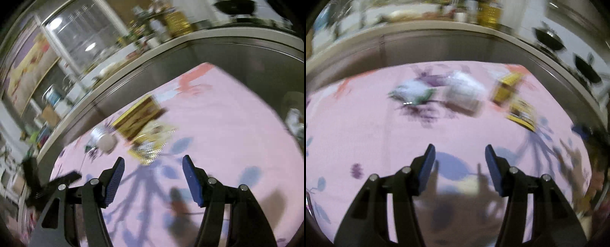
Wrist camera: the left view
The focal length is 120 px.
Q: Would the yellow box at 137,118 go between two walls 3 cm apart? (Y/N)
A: N.
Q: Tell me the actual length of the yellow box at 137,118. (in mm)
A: 119 mm.
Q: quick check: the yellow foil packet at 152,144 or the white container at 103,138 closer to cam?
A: The yellow foil packet is in front.
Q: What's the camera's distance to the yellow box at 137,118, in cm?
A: Somewhere near 28.0 cm.
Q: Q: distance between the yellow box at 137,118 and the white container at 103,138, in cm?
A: approx 11.0 cm
